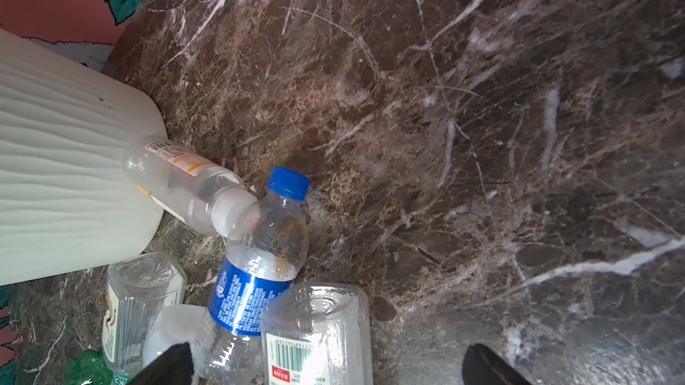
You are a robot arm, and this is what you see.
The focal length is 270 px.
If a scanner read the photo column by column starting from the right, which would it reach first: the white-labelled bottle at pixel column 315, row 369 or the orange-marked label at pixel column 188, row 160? The white-labelled bottle
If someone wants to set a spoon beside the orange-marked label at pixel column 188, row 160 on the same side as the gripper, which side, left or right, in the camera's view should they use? Right
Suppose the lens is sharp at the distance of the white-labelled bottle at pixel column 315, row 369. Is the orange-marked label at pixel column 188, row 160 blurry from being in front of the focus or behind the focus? Behind the focus
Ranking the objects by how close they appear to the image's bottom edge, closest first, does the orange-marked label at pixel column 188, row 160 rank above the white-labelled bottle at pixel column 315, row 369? No
